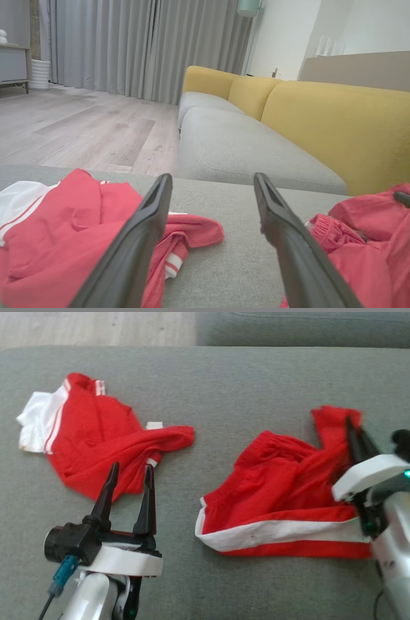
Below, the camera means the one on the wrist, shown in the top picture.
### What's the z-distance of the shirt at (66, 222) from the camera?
20 cm.

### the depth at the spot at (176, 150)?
160 cm.

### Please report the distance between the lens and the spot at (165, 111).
292 cm.

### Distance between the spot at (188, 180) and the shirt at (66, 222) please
25 cm.

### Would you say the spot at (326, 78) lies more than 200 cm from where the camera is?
No.

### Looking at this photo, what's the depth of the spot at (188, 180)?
43 cm.

